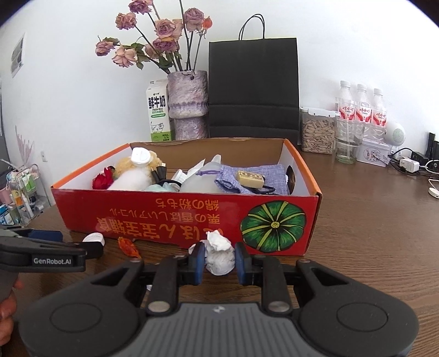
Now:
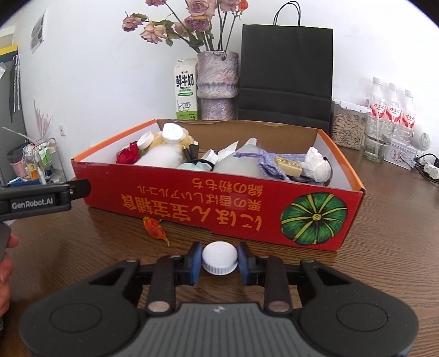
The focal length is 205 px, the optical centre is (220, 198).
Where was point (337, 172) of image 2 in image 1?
[298, 179]
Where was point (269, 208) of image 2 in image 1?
[228, 220]
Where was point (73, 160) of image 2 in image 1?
[52, 187]
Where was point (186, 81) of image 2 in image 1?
[158, 103]
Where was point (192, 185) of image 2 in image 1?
[156, 205]
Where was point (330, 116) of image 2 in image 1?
[299, 124]
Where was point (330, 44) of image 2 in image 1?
[294, 53]
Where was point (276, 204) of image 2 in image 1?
[234, 216]
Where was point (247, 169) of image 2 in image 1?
[206, 186]
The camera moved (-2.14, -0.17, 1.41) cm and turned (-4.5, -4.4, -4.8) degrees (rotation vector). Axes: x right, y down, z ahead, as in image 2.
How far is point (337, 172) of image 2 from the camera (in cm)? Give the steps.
Match in image 1: (298, 179)
Lens distortion: too large to triangulate
Depth by eye: about 20.3 cm
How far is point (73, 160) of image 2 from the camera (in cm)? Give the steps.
Match in image 1: (52, 187)
Lens distortion: too large to triangulate
Depth by eye: about 21.2 cm
